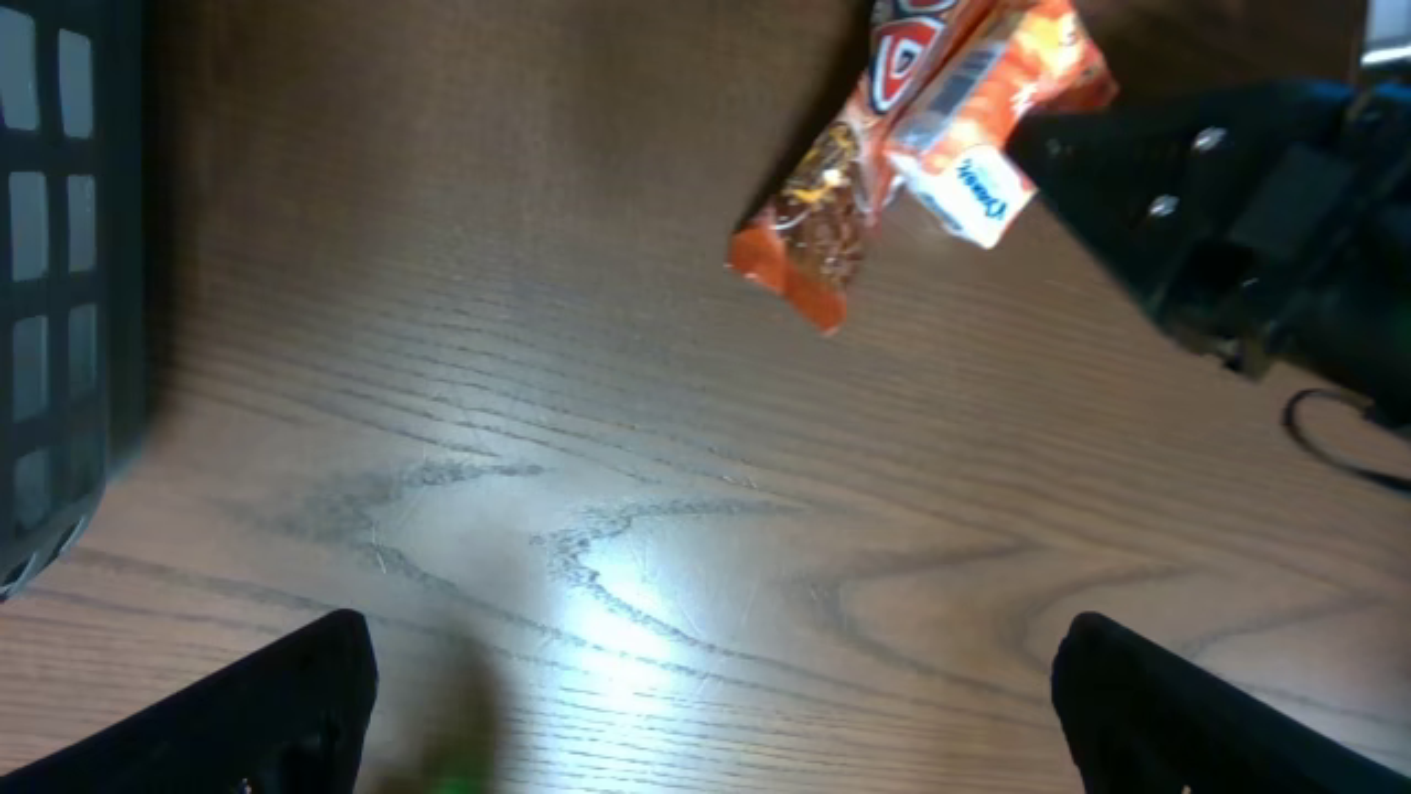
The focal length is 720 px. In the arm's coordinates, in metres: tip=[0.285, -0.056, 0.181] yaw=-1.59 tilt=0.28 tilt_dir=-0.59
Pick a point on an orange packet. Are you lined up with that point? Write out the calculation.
Orange packet: pixel (1026, 65)
Going straight down, the gripper lands at: (631, 378)
Error right in the image ≈ 0.127 m
Error up in the image ≈ 0.111 m
Image right, in the arm's axes = (cos(yaw), sin(yaw)) = (cos(-1.59), sin(-1.59)) = (-0.019, -1.000)
Image up, in the arm's axes = (-sin(yaw), cos(yaw)) = (1.000, -0.019)
Move = error right * image right + error up * image up = 0.127 * (-0.019, -1.000) + 0.111 * (1.000, -0.019) = (0.109, -0.129) m
Goal = tip + move = (0.285, -0.056) + (0.109, -0.129) = (0.394, -0.185) m
Length of the move = sqrt(0.109^2 + (-0.129)^2) = 0.169 m
Lined up (within 0.02 m)? 0.169 >= 0.02, so no
